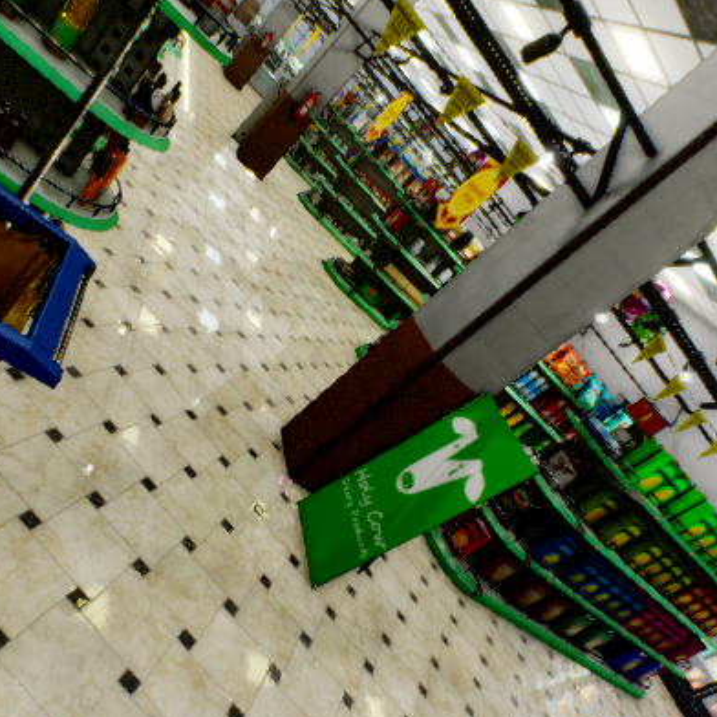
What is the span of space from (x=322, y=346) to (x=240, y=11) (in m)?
25.3

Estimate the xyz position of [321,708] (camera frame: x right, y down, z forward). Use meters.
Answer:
(-0.22, 2.05, 3.18)

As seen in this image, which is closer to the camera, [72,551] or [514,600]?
[72,551]

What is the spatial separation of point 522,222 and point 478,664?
3.79 meters

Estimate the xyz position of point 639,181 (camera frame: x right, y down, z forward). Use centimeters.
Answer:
(171, -106, 411)

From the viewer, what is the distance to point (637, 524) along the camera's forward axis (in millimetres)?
5982

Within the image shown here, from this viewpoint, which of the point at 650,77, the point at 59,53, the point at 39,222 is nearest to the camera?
the point at 39,222

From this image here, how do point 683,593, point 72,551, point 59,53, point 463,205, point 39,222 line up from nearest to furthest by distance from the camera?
point 39,222
point 72,551
point 59,53
point 463,205
point 683,593

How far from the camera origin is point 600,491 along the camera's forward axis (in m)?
6.07

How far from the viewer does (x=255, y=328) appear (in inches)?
260

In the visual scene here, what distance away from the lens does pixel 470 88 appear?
3.68 meters

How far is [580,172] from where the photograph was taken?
14.9 feet

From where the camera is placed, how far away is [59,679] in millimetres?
2096

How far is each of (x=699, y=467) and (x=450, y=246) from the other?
7122mm

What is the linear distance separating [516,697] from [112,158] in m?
5.56

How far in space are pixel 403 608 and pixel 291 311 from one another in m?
4.50

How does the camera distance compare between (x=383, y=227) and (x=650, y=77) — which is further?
(x=383, y=227)

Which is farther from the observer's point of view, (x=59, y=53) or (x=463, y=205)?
(x=463, y=205)

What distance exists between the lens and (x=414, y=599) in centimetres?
509

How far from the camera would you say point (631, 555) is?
633 centimetres

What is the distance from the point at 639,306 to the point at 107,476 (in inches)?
343

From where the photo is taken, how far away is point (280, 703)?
296 cm

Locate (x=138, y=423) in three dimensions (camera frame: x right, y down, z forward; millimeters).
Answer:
(-1464, 432, 3694)
